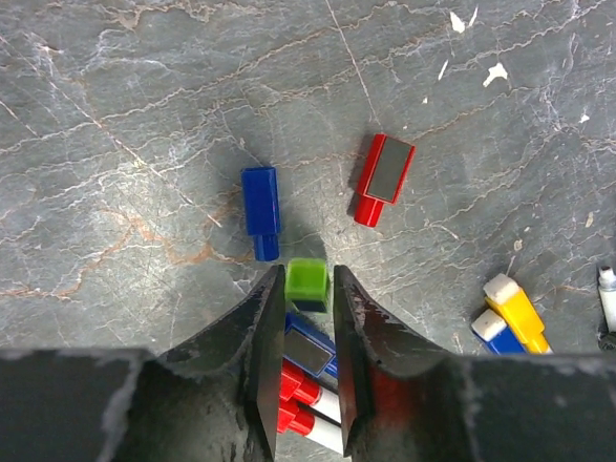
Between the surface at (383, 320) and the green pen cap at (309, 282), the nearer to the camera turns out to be the surface at (383, 320).
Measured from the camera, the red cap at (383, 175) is 146 mm away.
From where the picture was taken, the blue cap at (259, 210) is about 141 mm away.
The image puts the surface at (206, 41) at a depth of 137 mm.
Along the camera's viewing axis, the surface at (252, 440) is 76 mm out.
